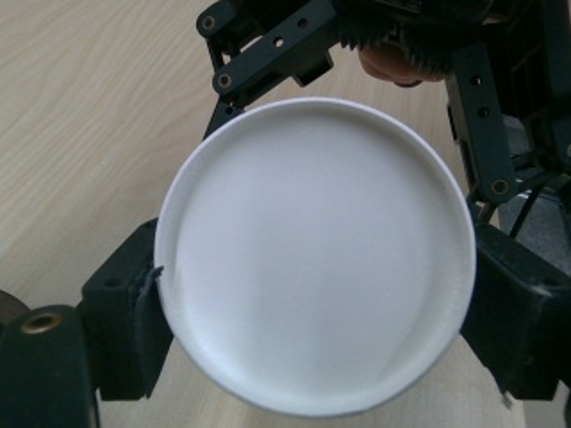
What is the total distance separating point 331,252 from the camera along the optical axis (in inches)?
3.00

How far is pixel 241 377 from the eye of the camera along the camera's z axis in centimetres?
7.7

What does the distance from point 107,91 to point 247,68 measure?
0.219m

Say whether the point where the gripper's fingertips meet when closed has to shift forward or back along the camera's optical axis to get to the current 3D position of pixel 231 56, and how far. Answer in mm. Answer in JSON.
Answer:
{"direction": "forward", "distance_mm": 33}

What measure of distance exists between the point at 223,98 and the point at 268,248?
3.29 inches

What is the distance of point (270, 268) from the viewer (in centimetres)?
7.7

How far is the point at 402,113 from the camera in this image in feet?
1.155

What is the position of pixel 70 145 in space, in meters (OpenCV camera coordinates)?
(-0.151, -0.048, 0.266)

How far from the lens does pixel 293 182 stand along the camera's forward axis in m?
0.076

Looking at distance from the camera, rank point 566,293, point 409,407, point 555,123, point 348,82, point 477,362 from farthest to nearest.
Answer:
1. point 348,82
2. point 477,362
3. point 409,407
4. point 555,123
5. point 566,293

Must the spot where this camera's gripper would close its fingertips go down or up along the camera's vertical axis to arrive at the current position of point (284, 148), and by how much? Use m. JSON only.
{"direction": "up", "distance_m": 0.020}

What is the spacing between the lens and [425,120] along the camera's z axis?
13.81 inches

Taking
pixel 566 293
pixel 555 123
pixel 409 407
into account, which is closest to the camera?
pixel 566 293

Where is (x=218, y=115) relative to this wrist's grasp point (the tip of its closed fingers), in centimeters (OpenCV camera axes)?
(-3.1, -4.4, 2.8)

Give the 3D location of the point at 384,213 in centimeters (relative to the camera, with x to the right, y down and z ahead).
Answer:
(1.9, 0.0, 7.5)

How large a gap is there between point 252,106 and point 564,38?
24.2 centimetres

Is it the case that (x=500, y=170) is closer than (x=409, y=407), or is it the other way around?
(x=500, y=170)

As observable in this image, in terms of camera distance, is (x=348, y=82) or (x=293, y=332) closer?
(x=293, y=332)

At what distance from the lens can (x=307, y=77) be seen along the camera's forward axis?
0.151 meters

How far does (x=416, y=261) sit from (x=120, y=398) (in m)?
0.063

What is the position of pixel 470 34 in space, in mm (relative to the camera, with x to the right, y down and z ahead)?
(57, -56, 121)

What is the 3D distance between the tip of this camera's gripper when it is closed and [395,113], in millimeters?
273

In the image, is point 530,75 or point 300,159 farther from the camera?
point 530,75

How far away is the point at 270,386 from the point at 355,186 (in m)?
0.043

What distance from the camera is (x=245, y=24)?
14.2 cm

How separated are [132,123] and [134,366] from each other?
25.3cm

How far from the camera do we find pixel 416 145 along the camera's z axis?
0.235ft
